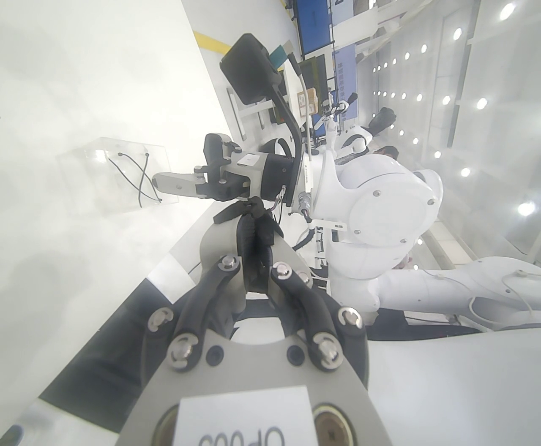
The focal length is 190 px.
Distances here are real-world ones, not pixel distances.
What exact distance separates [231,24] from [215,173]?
277.3 centimetres

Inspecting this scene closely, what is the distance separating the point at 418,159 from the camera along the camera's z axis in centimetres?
524.6

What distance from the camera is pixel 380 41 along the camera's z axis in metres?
5.28

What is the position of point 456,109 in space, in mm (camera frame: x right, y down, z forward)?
(4242, -2432, 4076)

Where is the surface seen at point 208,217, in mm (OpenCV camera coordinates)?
(-423, -35, 1536)

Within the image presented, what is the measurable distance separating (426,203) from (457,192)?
19.579 feet

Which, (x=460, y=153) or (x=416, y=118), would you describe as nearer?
(x=460, y=153)

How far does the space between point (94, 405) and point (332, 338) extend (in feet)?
2.34

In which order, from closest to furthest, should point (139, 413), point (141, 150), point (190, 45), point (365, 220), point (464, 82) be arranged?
point (139, 413)
point (365, 220)
point (141, 150)
point (190, 45)
point (464, 82)

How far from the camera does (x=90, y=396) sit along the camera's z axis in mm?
456

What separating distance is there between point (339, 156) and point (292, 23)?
4.63 meters

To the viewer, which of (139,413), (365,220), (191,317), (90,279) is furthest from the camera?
(90,279)

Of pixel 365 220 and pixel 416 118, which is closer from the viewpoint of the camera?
pixel 365 220

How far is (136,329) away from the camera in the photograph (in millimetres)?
609

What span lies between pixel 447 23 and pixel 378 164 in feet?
22.52

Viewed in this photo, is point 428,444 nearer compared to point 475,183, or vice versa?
point 428,444

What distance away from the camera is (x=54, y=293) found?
201 mm

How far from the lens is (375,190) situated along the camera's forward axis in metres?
0.17

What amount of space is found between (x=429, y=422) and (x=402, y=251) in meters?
0.20

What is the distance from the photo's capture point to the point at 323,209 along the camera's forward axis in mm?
198

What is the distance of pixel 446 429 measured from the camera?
21.6 cm

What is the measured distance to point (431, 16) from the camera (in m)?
4.37

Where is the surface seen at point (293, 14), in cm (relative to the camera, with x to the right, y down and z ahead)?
(75.7, -470.9, 428.5)
